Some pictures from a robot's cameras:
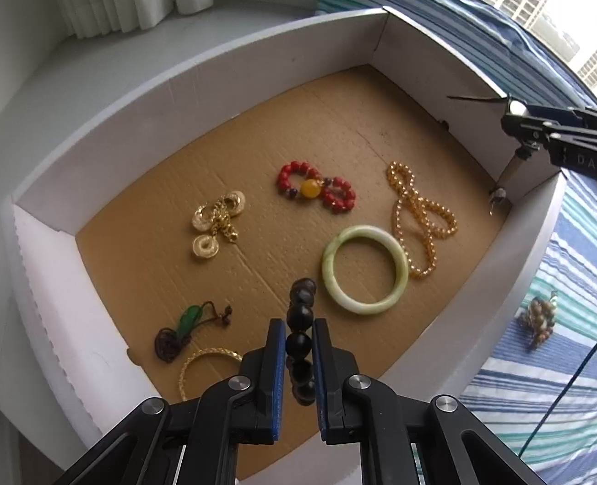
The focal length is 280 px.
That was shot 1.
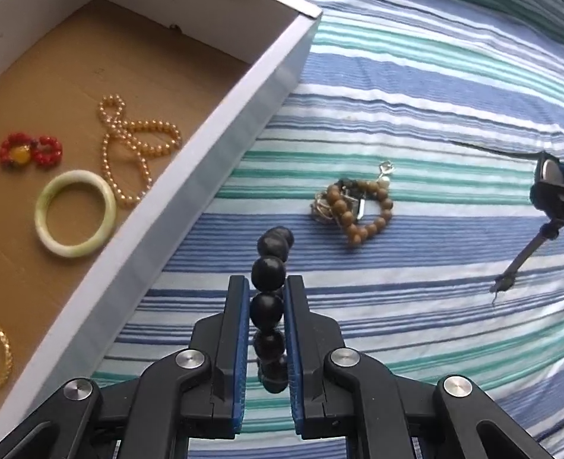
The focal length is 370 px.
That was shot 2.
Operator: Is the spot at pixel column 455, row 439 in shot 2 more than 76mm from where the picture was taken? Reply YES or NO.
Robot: NO.
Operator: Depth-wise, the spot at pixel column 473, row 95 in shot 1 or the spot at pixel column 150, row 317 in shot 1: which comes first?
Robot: spot at pixel column 150, row 317 in shot 1
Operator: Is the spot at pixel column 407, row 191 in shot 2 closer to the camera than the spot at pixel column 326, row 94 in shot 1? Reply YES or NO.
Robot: NO.
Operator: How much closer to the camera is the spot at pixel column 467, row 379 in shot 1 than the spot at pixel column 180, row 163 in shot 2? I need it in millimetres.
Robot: 85
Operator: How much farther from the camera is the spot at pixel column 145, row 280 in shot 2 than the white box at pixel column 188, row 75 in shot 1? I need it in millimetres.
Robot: 66
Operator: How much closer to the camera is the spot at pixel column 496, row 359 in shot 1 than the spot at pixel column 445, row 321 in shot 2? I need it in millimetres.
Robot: 90
